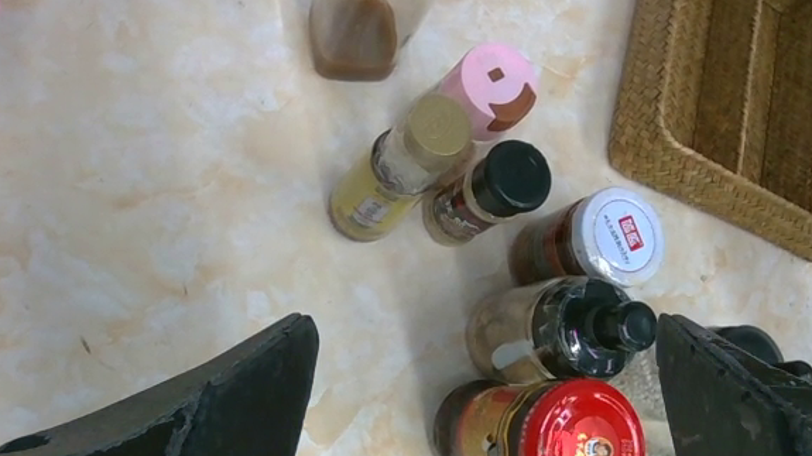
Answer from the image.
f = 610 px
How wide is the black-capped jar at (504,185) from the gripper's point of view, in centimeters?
Around 3.6cm.
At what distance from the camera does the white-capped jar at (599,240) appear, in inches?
Around 14.0in.
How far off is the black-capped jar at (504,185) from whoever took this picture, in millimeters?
Around 328mm.
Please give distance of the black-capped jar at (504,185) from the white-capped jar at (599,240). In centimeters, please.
Around 6.9cm.
